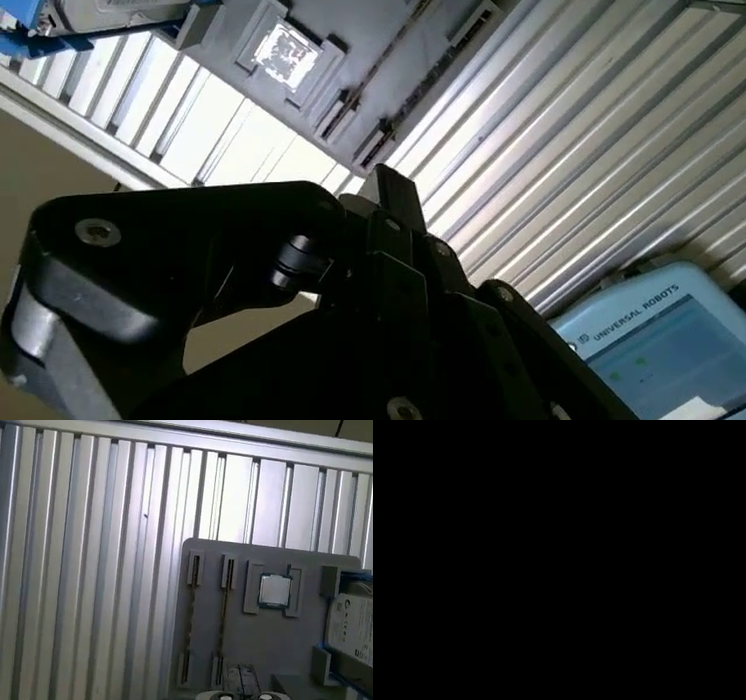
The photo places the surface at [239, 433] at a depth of 36.1 centimetres.
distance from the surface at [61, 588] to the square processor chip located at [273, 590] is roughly 23.3 centimetres
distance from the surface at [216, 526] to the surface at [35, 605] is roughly 21.7 centimetres
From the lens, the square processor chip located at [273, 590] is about 34.3 centimetres away.
